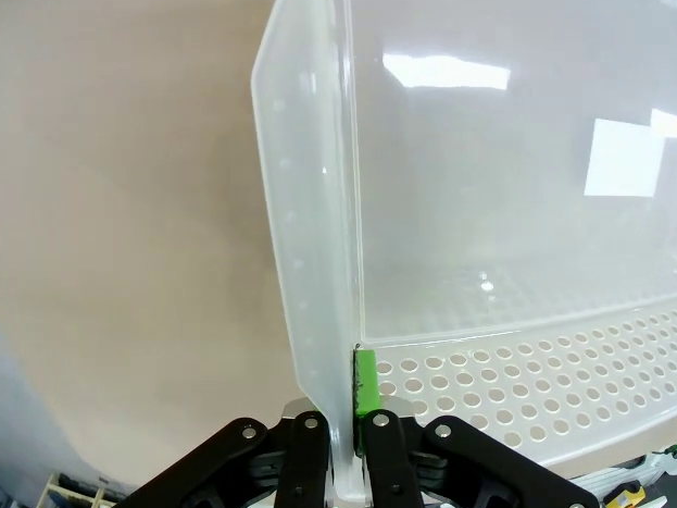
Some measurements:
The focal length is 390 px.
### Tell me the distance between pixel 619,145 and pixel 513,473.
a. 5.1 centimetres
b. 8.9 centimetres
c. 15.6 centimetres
c.

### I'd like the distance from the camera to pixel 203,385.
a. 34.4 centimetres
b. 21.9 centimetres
b.

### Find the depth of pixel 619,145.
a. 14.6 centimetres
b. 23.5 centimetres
a.

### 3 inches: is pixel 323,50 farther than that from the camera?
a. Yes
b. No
a.

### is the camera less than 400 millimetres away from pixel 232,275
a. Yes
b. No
a.

